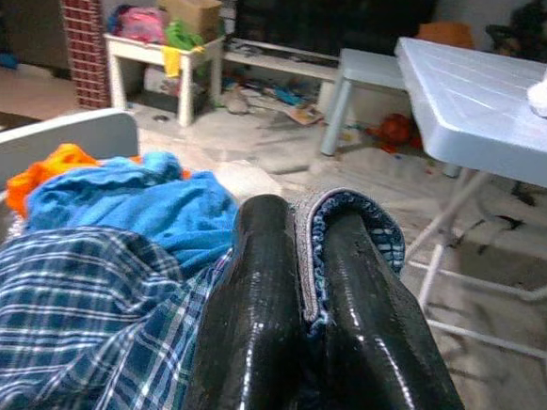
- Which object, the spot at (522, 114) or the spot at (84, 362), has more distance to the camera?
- The spot at (522, 114)
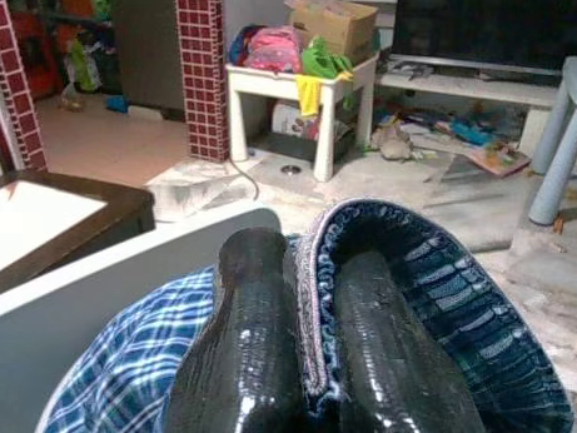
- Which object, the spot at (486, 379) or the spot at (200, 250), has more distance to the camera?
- The spot at (200, 250)
